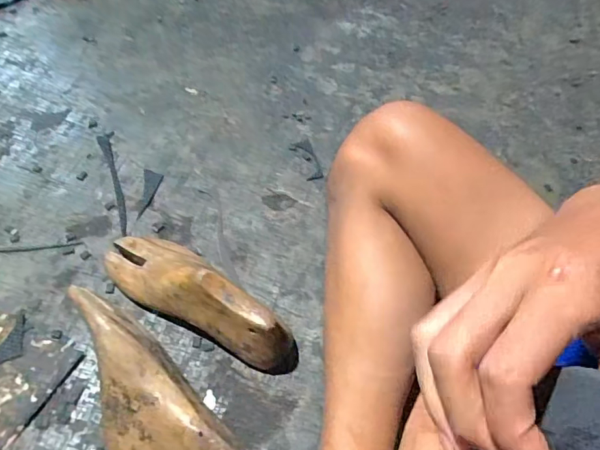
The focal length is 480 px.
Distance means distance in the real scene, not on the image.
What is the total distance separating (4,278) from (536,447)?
583 mm

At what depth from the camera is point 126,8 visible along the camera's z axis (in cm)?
88.5

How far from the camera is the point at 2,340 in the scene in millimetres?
510

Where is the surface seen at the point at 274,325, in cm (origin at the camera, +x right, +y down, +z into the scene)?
(-2.5, 9.9, 46.8)

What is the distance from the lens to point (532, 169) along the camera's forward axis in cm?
70.5

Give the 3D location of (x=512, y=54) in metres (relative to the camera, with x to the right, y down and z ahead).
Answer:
(0.367, -0.294, 0.824)

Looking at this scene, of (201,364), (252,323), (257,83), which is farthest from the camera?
(257,83)

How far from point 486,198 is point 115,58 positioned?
26.03 inches

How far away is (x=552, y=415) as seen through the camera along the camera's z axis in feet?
0.59

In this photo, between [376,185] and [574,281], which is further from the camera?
[376,185]

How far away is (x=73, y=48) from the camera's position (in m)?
0.81

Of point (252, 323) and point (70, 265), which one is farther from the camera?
point (70, 265)

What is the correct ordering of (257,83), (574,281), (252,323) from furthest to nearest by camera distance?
(257,83)
(252,323)
(574,281)

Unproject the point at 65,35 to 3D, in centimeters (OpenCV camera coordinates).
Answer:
(-40.6, -32.8, 82.7)

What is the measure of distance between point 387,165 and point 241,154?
1.091 ft

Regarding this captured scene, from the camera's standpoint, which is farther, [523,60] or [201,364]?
[523,60]

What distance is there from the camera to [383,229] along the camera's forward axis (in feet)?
1.35

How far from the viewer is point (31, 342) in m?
0.51

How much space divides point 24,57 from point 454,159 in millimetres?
736

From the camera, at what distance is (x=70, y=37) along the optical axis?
0.83 metres

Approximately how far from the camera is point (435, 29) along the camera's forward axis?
862mm

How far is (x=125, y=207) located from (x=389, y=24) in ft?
1.88
